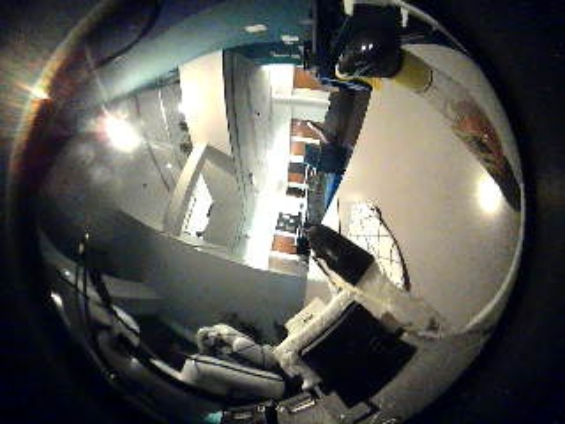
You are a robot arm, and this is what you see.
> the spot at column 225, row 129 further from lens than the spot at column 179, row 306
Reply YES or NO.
YES.
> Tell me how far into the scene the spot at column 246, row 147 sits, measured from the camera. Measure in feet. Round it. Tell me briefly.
Estimated at 13 feet.
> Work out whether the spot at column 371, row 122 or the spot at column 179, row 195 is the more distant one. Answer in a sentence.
The more distant is the spot at column 179, row 195.
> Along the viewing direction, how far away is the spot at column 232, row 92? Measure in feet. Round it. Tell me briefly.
Roughly 9 feet.
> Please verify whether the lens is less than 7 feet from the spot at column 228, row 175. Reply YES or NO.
NO.
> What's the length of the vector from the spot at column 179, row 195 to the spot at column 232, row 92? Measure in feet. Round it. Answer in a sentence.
I get 10 feet.
